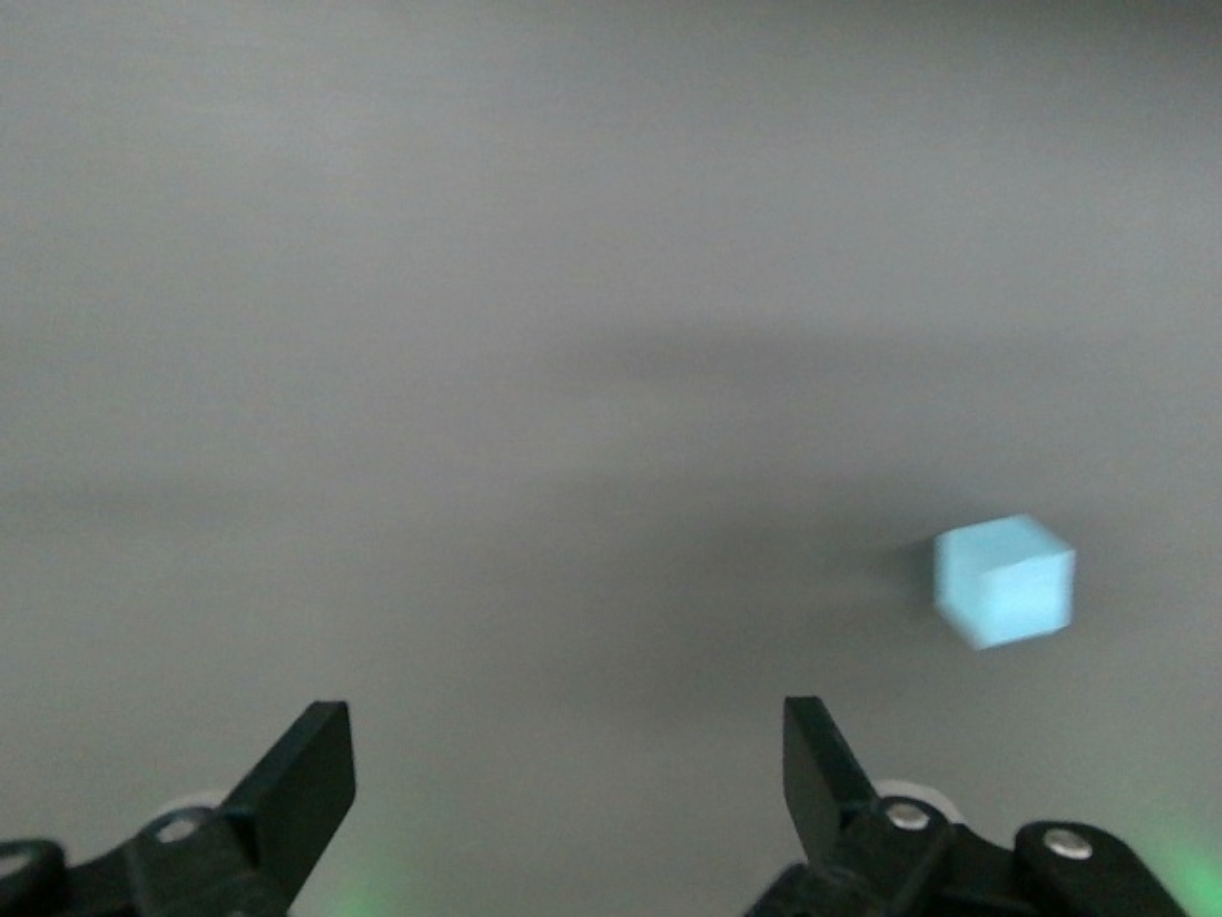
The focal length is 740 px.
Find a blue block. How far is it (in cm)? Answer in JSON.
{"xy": [1003, 572], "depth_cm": 49.6}
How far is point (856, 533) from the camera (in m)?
0.530
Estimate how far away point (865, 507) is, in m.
0.523
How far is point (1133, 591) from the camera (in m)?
0.571
